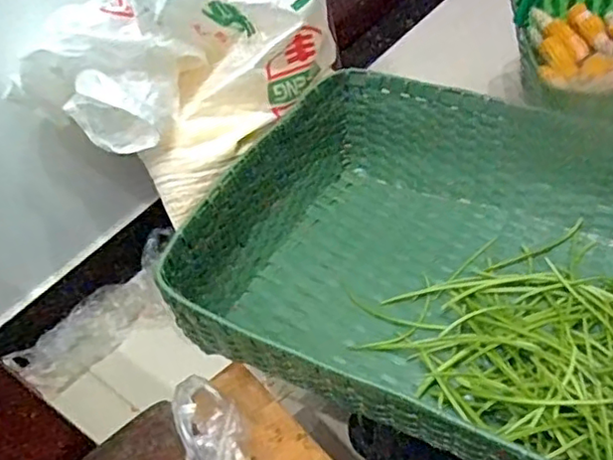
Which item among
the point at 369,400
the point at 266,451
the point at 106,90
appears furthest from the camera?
the point at 106,90

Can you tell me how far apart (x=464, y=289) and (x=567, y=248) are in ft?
0.558

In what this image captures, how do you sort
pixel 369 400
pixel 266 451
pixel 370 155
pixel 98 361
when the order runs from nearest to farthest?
pixel 369 400 < pixel 266 451 < pixel 370 155 < pixel 98 361

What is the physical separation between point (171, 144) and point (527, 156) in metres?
0.457

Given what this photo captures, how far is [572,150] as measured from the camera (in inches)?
29.16

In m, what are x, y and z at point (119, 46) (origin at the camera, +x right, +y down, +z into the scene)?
(-0.208, -0.208, 0.760)

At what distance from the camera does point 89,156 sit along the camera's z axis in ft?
3.169

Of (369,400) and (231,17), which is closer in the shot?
(369,400)

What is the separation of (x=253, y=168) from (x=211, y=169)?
97 millimetres

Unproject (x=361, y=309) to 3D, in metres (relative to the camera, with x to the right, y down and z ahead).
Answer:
(0.066, 0.094, 0.707)

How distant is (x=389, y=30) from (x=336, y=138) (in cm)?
71.3

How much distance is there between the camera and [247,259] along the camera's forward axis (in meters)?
0.753

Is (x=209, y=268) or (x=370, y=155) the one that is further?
(x=370, y=155)

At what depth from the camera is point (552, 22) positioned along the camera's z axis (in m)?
1.082

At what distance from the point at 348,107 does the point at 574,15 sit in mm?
528

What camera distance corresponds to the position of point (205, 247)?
2.205ft

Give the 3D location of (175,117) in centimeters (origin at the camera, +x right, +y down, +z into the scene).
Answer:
(-15.8, -13.8, 81.1)

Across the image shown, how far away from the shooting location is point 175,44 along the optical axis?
0.796 metres

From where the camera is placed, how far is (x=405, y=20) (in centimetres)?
150.6

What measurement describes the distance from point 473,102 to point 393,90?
10.8 centimetres

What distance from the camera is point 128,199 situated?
1040 millimetres

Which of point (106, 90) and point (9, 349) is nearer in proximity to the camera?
point (106, 90)

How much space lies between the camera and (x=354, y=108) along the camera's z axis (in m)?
0.857
